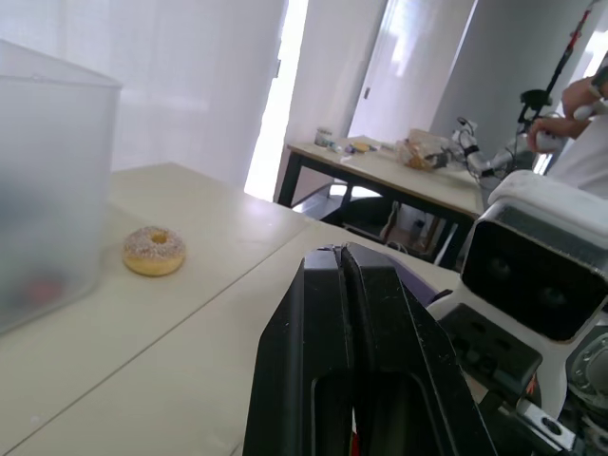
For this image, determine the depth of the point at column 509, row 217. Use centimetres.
12.4 cm.

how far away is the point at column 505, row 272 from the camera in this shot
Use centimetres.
13.4 cm.

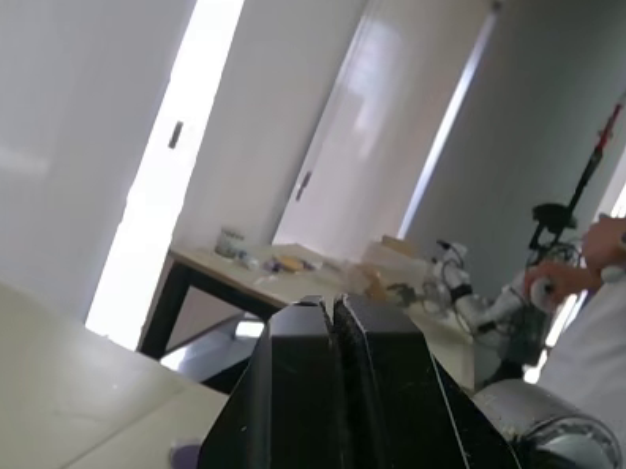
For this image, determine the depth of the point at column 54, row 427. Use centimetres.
54.0 cm.

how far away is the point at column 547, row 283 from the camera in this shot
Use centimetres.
105.7 cm.

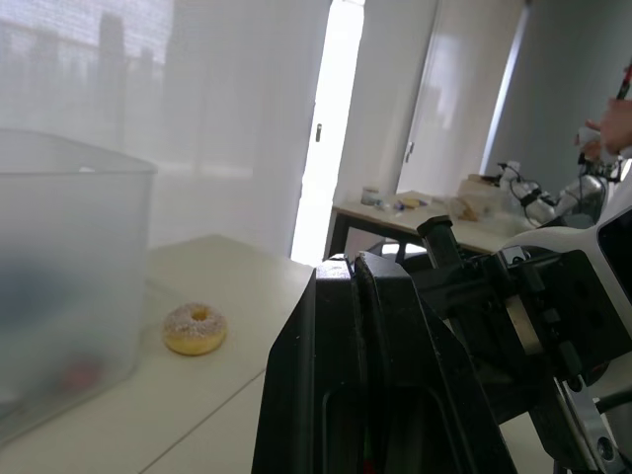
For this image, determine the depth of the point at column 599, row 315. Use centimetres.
12.0 cm.

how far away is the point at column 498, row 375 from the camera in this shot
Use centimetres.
13.0 cm.

